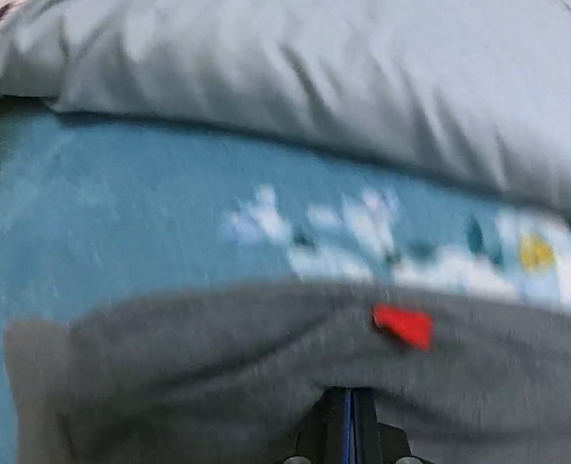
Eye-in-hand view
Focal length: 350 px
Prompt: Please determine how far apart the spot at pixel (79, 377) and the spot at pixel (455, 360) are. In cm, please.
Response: 15.9 cm.

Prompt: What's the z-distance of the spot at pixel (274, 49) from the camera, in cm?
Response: 17.3 cm.

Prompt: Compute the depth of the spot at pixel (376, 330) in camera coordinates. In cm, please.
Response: 12.1 cm.

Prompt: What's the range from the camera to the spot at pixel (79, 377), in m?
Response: 0.128 m.

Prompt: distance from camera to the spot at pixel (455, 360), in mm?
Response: 115 mm.

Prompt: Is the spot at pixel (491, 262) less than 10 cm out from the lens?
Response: No.

